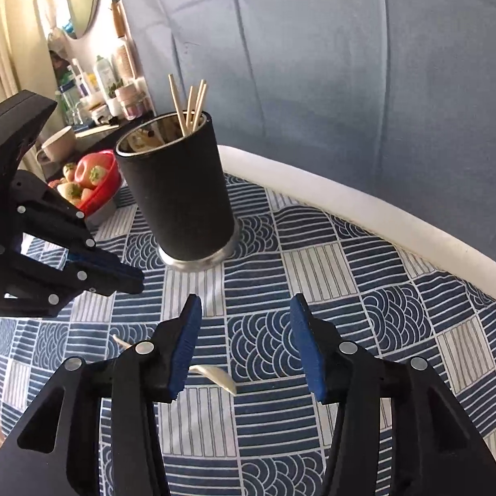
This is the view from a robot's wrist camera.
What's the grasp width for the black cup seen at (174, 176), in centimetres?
9.7 centimetres.
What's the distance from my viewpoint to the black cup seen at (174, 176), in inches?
8.5 inches.
